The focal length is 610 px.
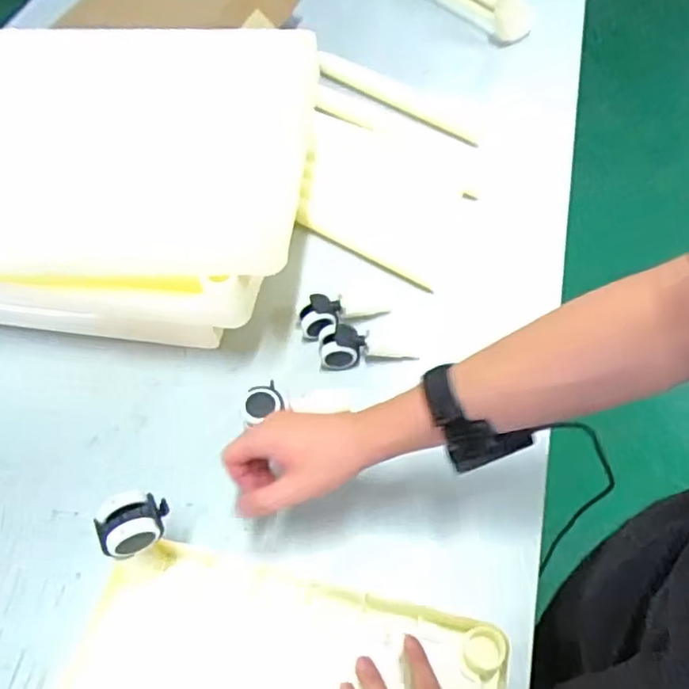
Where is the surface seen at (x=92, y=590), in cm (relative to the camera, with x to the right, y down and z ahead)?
(-22.7, 22.1, 55.1)

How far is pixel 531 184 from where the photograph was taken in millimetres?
1138

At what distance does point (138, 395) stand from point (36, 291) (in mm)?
142

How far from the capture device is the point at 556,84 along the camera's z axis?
1.078 m

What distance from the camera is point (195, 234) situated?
896 mm

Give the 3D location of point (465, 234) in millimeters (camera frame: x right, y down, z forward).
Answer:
(223, -202, 1132)

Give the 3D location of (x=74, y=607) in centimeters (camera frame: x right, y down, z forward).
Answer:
(-24.0, 23.4, 54.6)

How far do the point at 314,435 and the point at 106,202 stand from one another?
535 millimetres

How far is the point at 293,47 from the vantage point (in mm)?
702

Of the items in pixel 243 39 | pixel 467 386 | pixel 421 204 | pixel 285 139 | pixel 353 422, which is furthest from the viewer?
pixel 421 204

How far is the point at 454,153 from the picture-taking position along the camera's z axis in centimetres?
104.7

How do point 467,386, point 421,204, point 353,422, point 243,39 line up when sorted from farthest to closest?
1. point 421,204
2. point 243,39
3. point 353,422
4. point 467,386

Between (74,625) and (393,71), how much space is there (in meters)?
0.879

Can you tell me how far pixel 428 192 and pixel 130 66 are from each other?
52.9cm

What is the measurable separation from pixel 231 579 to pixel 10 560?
20.8 cm

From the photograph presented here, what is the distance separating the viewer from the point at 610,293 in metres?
0.385

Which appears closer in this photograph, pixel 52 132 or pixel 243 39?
pixel 243 39

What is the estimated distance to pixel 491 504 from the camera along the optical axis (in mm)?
592

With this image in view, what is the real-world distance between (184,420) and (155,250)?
0.369 meters

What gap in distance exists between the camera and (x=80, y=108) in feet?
2.431

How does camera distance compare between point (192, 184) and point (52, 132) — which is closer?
point (52, 132)

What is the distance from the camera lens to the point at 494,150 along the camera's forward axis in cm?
107.0

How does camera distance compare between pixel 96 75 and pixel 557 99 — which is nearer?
pixel 96 75
